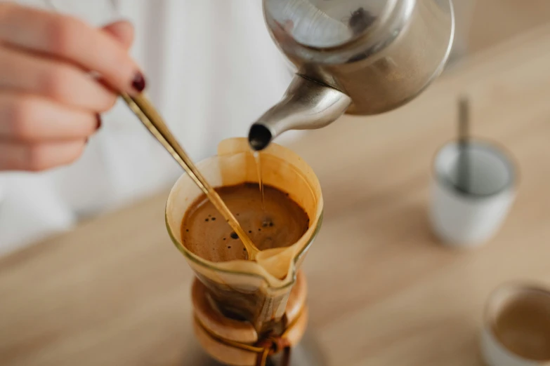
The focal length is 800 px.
At what distance from the camera does the brewed coffee at <250, 218> appear, in centimeters? Use a full sentence. Answer: The brewed coffee at <250, 218> is at a depth of 61.4 cm.
Find the distance between the paper coffee filter at <268, 263> and the camera. Measure in centimeters. Use a full sentence. Answer: The scene depth at the paper coffee filter at <268, 263> is 54.2 cm.
The gooseneck spout at <299, 111> vs pixel <537, 306>: is the first one nearer the camera? True or false? Answer: True
How far apart are the gooseneck spout at <299, 111> and the brewed coffee at <250, 218> in real space, point to point, in centimeters? Use a full sentence. Answer: Measured in 3D, the distance from the gooseneck spout at <299, 111> to the brewed coffee at <250, 218> is 10.7 cm.
Let me check the distance from the paper coffee filter at <268, 263> to the wooden collar of carafe at <244, 333>. Measure in centimeters. Use a full sentence. Answer: The 3D distance between the paper coffee filter at <268, 263> and the wooden collar of carafe at <244, 333> comes to 8.4 cm.
camera to the wooden collar of carafe at <244, 333> distance pls
Measure in centimeters. Use a full sentence. Answer: Seen from the camera, the wooden collar of carafe at <244, 333> lies at a depth of 60.0 cm.
What depth would a depth sensor at the camera report for pixel <29, 45>, in centimeters? Tell me briefly. Answer: Pixel <29, 45> has a depth from the camera of 68.6 cm.
